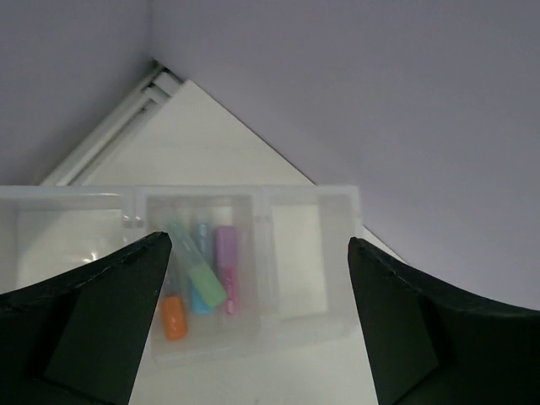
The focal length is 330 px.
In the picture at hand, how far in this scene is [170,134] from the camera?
0.393 meters

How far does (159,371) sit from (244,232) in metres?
0.173

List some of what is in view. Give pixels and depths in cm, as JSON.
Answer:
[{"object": "tray", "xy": [297, 253], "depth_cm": 42.3}]

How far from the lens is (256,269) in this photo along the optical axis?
0.325 metres

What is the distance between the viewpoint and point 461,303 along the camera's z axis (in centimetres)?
7.4

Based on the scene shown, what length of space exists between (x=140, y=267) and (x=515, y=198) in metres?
0.287

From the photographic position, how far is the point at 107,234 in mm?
351

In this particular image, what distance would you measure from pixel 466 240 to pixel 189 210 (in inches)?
12.01

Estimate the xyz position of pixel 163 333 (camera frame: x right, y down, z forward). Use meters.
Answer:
(-0.111, 0.133, 0.342)

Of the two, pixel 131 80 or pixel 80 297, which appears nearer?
pixel 80 297

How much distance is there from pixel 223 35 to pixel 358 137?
0.160m

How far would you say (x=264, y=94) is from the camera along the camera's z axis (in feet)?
1.144

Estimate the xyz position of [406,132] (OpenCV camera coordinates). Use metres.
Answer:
(0.114, -0.062, 0.277)

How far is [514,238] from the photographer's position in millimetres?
306

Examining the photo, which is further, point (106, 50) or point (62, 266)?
point (62, 266)

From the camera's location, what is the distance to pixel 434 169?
0.959 feet

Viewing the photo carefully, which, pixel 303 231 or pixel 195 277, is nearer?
pixel 195 277

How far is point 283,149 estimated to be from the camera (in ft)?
1.378
